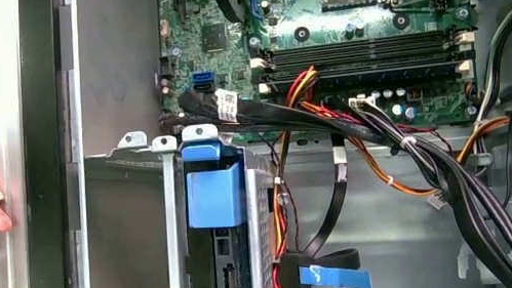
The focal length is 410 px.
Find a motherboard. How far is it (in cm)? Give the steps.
Position in the image: (368, 7)
Edge pixels: (160, 28), (474, 28)
Size in the image = 474 - 160 = 314 px
True size ~ 24.1 cm
Depth = focal length * true size / size in the image = 410 * 24.1 / 314 = 31.5 cm
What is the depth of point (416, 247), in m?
0.318
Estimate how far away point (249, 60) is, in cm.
31.1
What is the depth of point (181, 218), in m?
0.198
